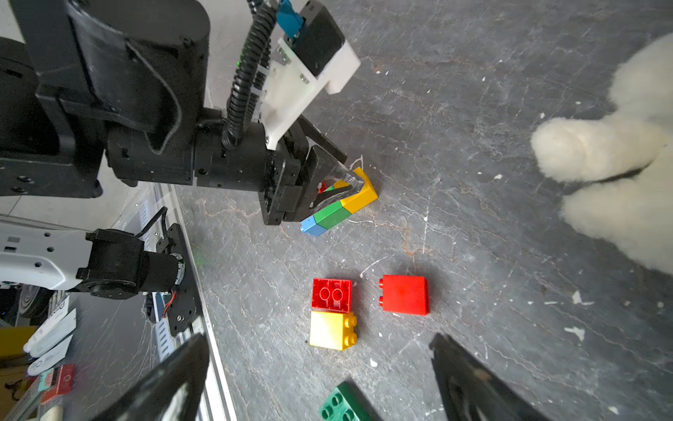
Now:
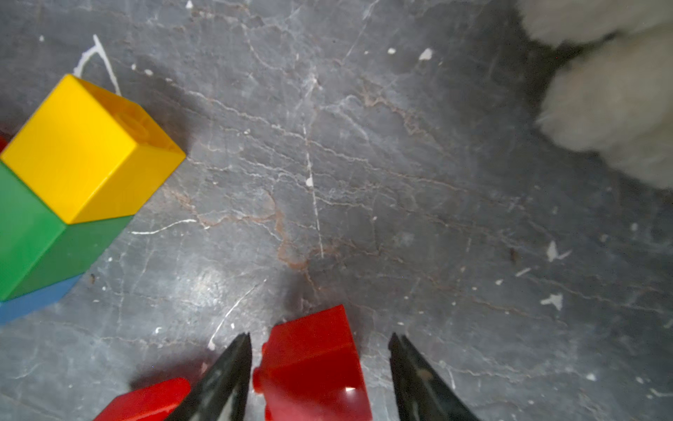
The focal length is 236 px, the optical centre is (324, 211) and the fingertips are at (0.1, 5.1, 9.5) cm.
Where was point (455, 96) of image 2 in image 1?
[513, 196]
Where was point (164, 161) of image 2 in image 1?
[371, 197]
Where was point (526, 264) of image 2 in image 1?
[553, 298]
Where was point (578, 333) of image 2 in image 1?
[600, 366]
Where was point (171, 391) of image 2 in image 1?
[339, 285]
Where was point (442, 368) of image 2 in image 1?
[480, 341]
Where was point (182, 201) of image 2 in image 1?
[370, 213]
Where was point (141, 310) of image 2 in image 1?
[340, 250]
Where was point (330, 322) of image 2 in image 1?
[417, 284]
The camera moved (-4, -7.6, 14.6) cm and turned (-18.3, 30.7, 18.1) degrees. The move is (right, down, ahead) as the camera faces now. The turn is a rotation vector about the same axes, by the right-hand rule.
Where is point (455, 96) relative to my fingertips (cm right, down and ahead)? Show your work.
Same point in image 1: (513, 196)
Lens distortion: small
Corrected for the turn = (513, 196) rotated by (18.3, -30.7, -18.1) degrees = (344, 94)
Shift in x = 344 - 455 = -111 px
Pixels from centre = 344 - 324 = 20 px
Depth = (focal length * move right - pixels from centre * move ahead) / shift = (236 * (-4) - 20 * 14.6) / (-111) = (-944 - 292) / (-111) = -1236 / (-111) = 11.1 cm
Right of the camera: about 6.2 cm
Down from the camera: about -5.1 cm
From the fingertips = (right, down, depth) - fingertips = (6.2, -5.1, 11.1) - (0.1, 5.1, 9.5) = (6.1, -10.2, 1.6) cm
If I closed now, would that point be between the fingertips? no
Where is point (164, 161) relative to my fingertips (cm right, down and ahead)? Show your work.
Same point in image 1: (371, 197)
Lens distortion: small
Corrected for the turn = (371, 197) rotated by (18.3, -30.7, -18.1) degrees = (219, 120)
Shift in x = 219 - 164 = 55 px
Pixels from centre = 219 - 324 = -105 px
Depth = (focal length * move right - pixels from centre * move ahead) / shift = (236 * (-4) - (-105) * 14.6) / 55 = (-944 - (-1533)) / 55 = 589 / 55 = 10.7 cm
Right of the camera: about -7.2 cm
Down from the camera: about -2.1 cm
From the fingertips = (right, down, depth) - fingertips = (-7.2, -2.1, 10.7) - (0.1, 5.1, 9.5) = (-7.3, -7.2, 1.2) cm
If I closed now, would that point be between the fingertips? no
